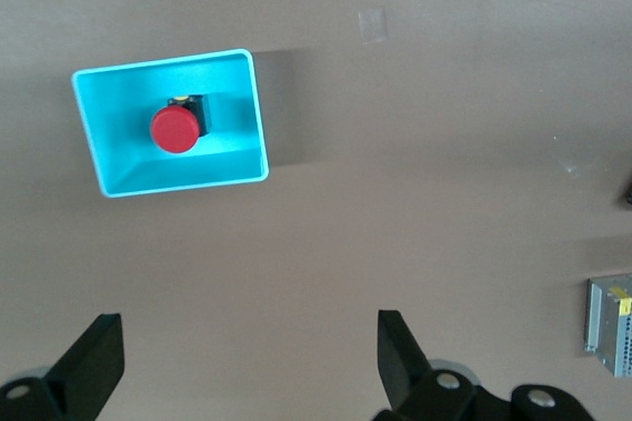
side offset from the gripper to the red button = 7 cm left
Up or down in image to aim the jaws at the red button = Up
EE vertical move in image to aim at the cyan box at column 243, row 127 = Up
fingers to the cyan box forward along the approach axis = 26 cm
